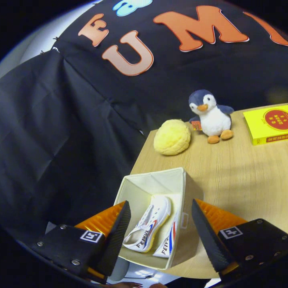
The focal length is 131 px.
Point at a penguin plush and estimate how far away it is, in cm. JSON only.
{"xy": [211, 116], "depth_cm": 47.4}
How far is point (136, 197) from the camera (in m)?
0.41
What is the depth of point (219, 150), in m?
0.47
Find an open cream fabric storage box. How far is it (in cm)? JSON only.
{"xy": [174, 182], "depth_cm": 35.9}
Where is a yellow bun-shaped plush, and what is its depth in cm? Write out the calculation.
Position in the image: (172, 137)
Edge pixels: (153, 137), (191, 137)
Size in pixels = 191 − 153 = 38 px
Actual size ≈ 16.7 cm
Distance = focal length × actual size / size in pixels = 131 × 16.7 / 38 = 57.6 cm
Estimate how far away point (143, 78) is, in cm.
75.4
